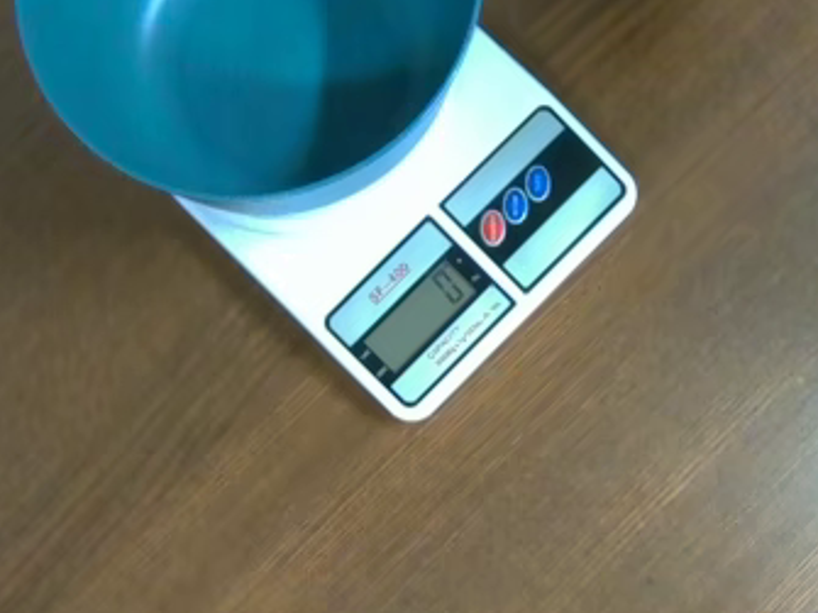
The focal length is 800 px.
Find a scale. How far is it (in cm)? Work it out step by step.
Position in the image: (413, 267)
Opposite edges: (296, 316), (536, 80)
Span in the image = √((536 - 296)² + (316 - 80)²) = 337 px
True span ≈ 15.3 cm
Distance = focal length · true span / span in the image = 800 · 15.3 / 337 = 36.3 cm
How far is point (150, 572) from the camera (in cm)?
36.4
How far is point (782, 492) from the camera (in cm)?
36.2
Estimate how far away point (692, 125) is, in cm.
37.8
